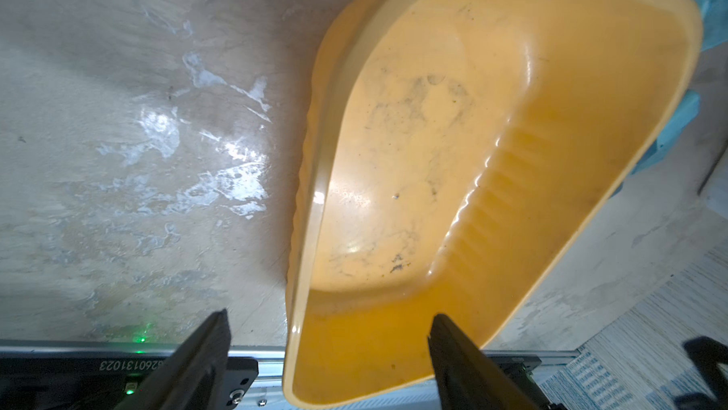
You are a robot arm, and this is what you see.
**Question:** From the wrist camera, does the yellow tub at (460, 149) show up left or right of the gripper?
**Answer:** right

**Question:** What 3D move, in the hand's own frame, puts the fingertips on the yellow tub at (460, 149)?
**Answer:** right 0.083 m; up 0.021 m; forward 0.105 m

